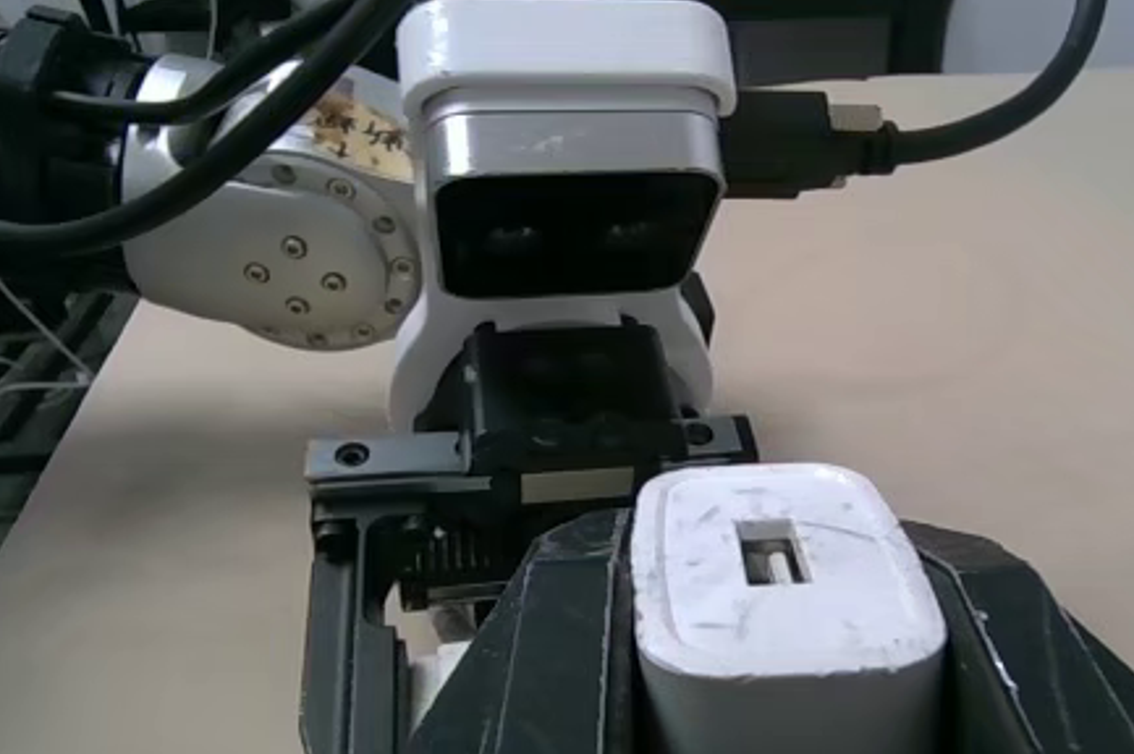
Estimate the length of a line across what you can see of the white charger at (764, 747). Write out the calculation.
Actual span ≈ 1.9 cm
Opposite edges: (657, 751), (937, 741)
Apparent span = √((937 - 657)² + (751 - 741)²) = 280 px
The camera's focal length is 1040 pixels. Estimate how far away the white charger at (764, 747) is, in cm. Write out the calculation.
Distance from the camera = focal length · actual span / apparent span = 1040 · 1.9 / 280 = 7.1 cm
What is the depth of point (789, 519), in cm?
8.3
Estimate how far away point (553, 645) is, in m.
0.070
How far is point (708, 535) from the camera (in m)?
0.081
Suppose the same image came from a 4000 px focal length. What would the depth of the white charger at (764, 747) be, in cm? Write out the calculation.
Distance from the camera = focal length · actual span / apparent span = 4000 · 1.9 / 280 = 27.1 cm
